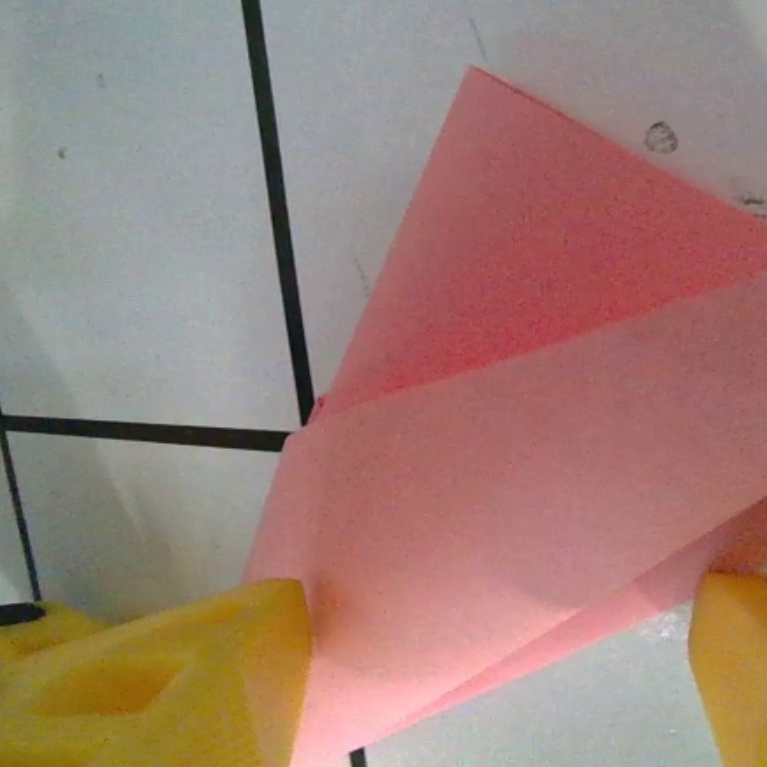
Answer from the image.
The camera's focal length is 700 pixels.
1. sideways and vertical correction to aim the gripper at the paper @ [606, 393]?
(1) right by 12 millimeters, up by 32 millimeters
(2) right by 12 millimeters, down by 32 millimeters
1
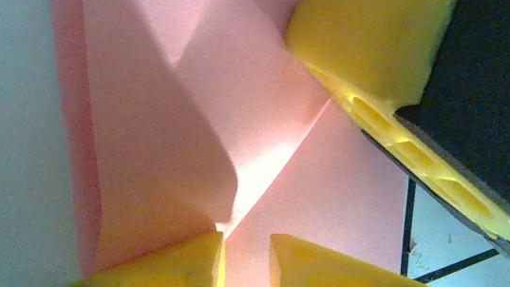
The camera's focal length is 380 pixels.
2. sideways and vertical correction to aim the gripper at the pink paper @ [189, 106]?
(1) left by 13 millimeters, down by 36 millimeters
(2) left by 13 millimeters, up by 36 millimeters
2
